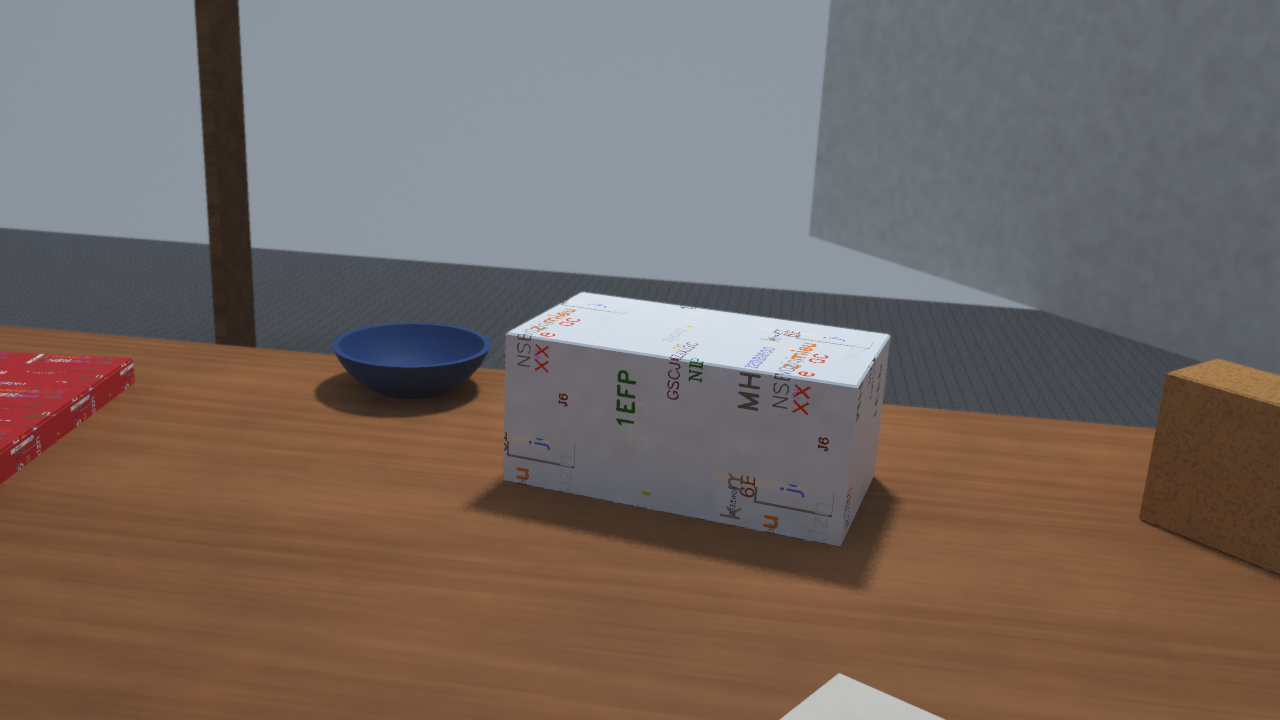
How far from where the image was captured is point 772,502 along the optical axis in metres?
0.440

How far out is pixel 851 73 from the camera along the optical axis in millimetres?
5469

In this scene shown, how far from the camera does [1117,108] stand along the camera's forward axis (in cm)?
422.3

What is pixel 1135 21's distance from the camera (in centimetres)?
412.1

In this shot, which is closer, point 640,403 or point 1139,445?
point 640,403

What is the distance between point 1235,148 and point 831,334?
153.83 inches

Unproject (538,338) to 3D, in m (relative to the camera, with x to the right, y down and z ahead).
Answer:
(-0.039, -0.008, 0.456)

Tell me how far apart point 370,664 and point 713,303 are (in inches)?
163.87

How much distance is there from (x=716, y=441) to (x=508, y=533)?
8.4cm

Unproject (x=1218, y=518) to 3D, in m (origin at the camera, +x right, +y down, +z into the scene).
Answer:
(0.219, 0.060, 0.446)

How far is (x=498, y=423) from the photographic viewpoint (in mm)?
543

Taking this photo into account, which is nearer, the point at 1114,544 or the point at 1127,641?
the point at 1127,641

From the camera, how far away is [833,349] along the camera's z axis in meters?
0.459

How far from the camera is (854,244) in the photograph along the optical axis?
18.301 ft

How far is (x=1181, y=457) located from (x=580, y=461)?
0.233 meters

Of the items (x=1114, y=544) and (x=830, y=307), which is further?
(x=830, y=307)

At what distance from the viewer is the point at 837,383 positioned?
41.9 centimetres
